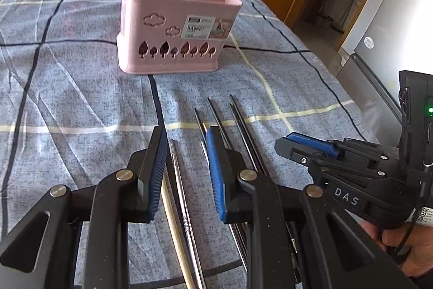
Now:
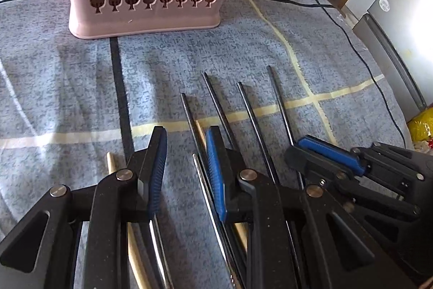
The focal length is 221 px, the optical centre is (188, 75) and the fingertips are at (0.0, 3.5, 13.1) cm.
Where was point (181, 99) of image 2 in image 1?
[194, 111]
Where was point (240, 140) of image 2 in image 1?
[230, 137]
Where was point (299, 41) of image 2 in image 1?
[274, 78]
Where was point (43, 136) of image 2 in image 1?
[110, 127]
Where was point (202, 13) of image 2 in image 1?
[206, 61]
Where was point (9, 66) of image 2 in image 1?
[81, 85]
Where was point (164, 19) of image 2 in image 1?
[182, 64]
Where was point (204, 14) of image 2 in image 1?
[208, 61]
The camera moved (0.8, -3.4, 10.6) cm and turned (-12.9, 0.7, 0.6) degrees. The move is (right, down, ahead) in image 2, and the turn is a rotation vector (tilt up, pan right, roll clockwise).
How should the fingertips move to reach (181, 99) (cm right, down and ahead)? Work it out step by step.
In image 1: (194, 111)
Lens distortion: small
With the camera's turn undone = (194, 111) rotated by (12.9, -0.7, -0.6) degrees = (191, 61)
Shift in y = 61 − 99 = -38 px
Pixels from centre = 61 − 75 = -14 px
Depth = (focal length × move down − pixels from centre × move ahead) ÷ shift = (221 × (-3.4) − (-14) × 10.6) ÷ (-38) = (-751.4 − (-148.4)) ÷ (-38) = -603 ÷ (-38) = 15.9 cm
Right of the camera = (x − centre x) × depth ÷ focal length = (181 − 188) × 15.9 ÷ 221 = -0.5 cm
Down from the camera = (y − centre y) × depth ÷ focal length = (99 − 75) × 15.9 ÷ 221 = 1.7 cm
From the fingertips = (right, down, depth) − fingertips = (-0.5, 1.7, 15.9) − (0.0, 3.5, 13.1) = (-0.5, -1.8, 2.8) cm
Between the fingers? no
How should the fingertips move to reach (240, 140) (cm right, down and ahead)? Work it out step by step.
In image 1: (230, 137)
Lens distortion: small
With the camera's turn undone = (230, 137) rotated by (12.9, -0.7, -0.6) degrees = (226, 85)
Shift in y = 85 − 140 = -55 px
Pixels from centre = 85 − 75 = 10 px
Depth = (focal length × move down − pixels from centre × move ahead) ÷ shift = (221 × (-3.4) − 10 × 10.6) ÷ (-55) = (-751.4 − 106) ÷ (-55) = -857.4 ÷ (-55) = 15.6 cm
Right of the camera ≈ 3.8 cm
Down from the camera ≈ 4.8 cm
From the fingertips = (right, down, depth) − fingertips = (3.8, 4.8, 15.6) − (0.0, 3.5, 13.1) = (3.8, 1.3, 2.5) cm
Between the fingers? no
